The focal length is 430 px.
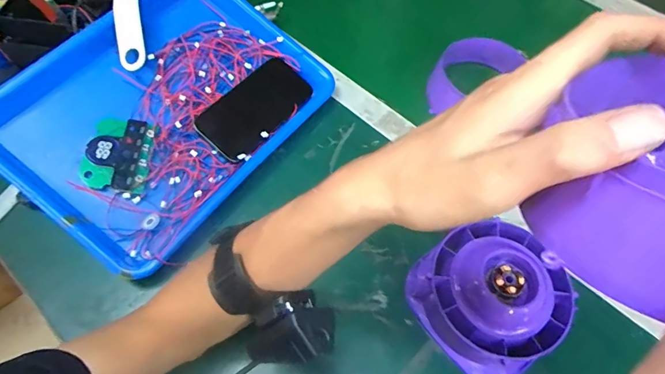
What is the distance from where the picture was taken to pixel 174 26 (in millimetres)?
551

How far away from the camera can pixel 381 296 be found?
43.0cm

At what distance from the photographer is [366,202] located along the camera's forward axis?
8.08 inches

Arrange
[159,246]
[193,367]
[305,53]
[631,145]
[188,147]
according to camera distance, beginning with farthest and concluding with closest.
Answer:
[305,53]
[188,147]
[159,246]
[193,367]
[631,145]

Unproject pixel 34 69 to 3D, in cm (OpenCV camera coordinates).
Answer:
(-31.8, -12.5, 45.6)

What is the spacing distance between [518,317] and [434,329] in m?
0.081

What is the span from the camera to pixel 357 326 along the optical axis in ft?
1.378

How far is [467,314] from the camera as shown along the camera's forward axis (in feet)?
1.251

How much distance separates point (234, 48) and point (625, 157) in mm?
483

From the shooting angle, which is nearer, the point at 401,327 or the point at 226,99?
the point at 401,327

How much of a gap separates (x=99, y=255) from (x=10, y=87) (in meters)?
0.206

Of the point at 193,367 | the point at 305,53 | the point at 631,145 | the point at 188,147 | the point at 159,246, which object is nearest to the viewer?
the point at 631,145

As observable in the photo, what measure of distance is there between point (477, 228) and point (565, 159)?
299mm

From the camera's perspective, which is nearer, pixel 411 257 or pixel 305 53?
pixel 411 257

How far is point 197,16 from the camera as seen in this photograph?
58.3 cm

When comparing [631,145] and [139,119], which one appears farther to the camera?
[139,119]

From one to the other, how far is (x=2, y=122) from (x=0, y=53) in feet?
0.441

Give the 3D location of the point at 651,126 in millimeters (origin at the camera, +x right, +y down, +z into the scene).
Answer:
(96, -18, 129)

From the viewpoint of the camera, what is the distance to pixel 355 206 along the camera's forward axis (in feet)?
0.686

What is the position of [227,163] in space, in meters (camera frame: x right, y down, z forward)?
(-0.120, -0.027, 0.487)

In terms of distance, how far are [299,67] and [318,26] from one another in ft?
1.640

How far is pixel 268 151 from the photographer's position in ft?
1.576

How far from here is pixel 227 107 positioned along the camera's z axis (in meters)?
0.509
